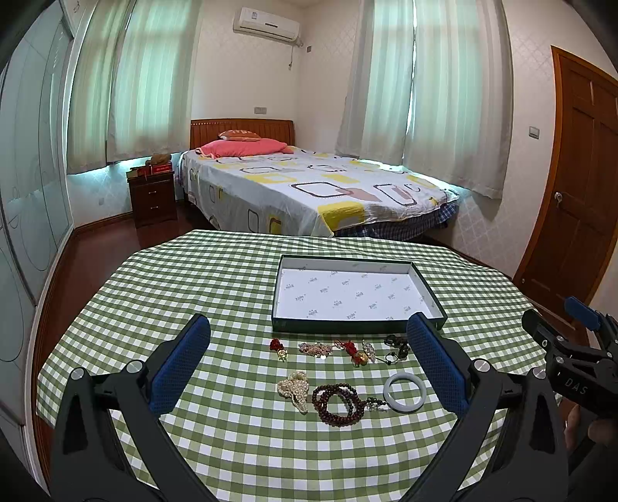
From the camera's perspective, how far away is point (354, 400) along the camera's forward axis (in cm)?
28.0

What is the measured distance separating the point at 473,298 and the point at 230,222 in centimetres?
122.0

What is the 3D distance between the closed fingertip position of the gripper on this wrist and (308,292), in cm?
37.1

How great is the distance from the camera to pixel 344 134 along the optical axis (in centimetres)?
224.4

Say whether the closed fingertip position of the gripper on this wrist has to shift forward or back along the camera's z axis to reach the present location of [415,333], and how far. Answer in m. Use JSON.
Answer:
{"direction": "back", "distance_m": 0.026}

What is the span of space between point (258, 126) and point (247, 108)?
0.897 ft

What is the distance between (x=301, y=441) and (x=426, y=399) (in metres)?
0.19

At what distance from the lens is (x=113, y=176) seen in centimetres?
170.2

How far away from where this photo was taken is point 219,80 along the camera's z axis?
204.0 centimetres

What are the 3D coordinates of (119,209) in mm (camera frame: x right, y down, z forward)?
(-1995, -417, 1890)

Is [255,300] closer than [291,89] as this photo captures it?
Yes

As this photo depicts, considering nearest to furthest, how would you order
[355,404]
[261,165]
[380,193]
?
1. [355,404]
2. [380,193]
3. [261,165]

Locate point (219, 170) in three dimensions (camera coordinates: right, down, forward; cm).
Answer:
(-56.3, -49.4, 137.2)

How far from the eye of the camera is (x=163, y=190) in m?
1.87

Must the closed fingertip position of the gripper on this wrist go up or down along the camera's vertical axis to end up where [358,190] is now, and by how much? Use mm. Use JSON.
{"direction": "up", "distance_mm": 320}

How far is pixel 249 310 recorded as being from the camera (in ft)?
1.42

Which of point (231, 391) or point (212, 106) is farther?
point (212, 106)

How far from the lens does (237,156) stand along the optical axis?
2.04 m

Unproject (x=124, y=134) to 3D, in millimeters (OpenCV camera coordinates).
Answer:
(-1754, -1085, 1550)

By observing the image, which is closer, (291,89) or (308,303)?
(308,303)

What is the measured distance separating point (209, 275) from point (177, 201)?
7.265ft

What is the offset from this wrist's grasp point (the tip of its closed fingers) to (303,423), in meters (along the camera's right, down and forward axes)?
(-0.007, 0.190, 0.117)

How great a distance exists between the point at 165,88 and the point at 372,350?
8.756 ft

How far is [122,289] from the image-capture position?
0.42m

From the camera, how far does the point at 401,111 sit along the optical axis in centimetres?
170.3

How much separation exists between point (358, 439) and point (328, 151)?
2.74m

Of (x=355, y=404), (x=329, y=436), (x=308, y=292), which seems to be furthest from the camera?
(x=308, y=292)
